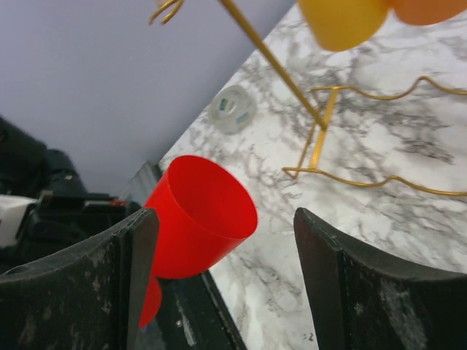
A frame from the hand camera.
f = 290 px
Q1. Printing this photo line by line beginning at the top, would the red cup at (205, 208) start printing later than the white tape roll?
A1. yes

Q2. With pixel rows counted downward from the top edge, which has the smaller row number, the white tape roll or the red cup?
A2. the white tape roll

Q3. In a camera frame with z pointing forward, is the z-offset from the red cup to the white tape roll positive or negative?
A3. positive

